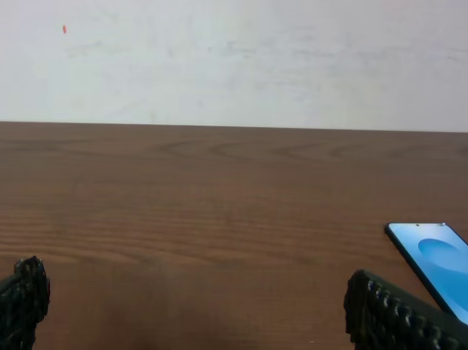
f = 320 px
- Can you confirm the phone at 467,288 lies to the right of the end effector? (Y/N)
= Y
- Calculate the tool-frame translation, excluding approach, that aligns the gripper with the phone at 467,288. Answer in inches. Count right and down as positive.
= 9.9, 5.9
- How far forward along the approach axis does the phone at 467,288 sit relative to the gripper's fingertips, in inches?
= 5.8
